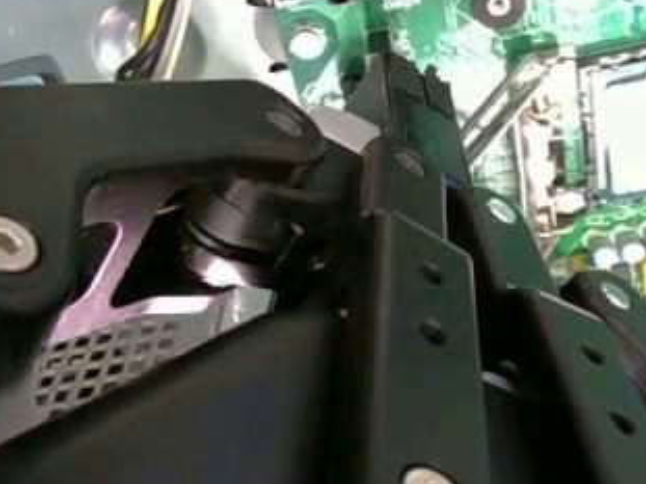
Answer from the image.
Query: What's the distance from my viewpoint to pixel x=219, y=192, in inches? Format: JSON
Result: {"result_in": 4.5}
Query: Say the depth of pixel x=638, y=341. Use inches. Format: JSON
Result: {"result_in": 4.7}
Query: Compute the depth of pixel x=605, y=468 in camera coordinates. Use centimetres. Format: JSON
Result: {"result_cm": 8.2}
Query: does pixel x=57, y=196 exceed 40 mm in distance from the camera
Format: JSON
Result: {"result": true}
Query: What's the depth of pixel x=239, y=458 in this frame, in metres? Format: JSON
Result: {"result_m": 0.071}
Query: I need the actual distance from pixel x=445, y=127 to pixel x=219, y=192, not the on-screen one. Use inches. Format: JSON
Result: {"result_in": 2.3}
